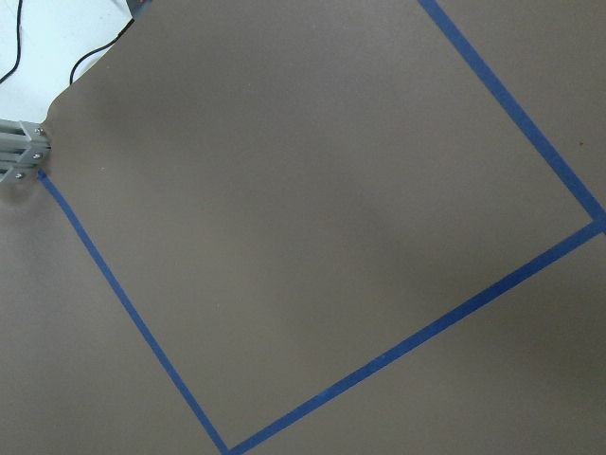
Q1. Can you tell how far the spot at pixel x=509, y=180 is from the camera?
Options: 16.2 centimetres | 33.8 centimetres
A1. 33.8 centimetres

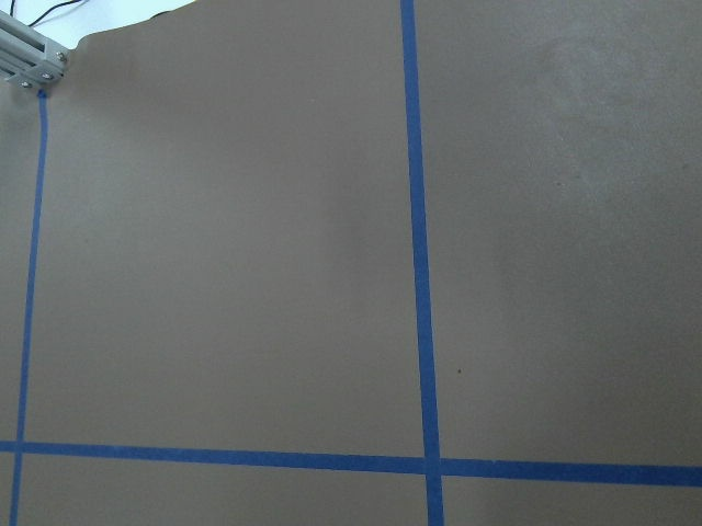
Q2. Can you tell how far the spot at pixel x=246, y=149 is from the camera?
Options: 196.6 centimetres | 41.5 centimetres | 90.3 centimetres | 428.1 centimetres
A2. 41.5 centimetres

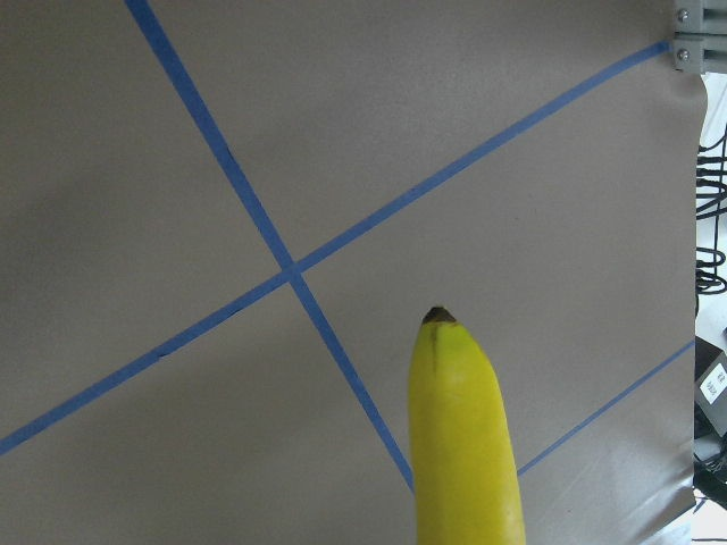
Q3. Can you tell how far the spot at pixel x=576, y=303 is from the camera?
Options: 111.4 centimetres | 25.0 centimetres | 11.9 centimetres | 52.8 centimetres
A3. 52.8 centimetres

